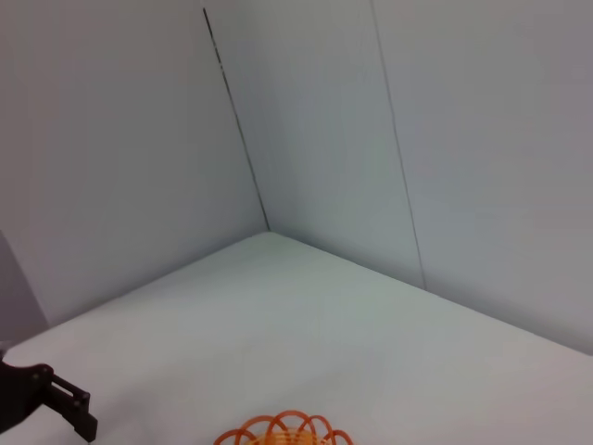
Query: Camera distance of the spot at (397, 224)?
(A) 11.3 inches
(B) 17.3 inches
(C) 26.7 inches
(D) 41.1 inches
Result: C
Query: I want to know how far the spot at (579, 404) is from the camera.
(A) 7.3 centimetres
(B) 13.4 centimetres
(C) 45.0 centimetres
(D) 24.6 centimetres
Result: C
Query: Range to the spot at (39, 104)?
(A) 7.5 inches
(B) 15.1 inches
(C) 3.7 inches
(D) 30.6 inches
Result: D
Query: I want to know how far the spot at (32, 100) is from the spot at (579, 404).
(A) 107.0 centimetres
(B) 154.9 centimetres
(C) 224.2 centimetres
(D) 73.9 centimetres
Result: D
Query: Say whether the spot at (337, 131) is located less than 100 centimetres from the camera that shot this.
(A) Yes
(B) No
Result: A
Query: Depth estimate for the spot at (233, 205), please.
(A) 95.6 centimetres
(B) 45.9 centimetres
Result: A
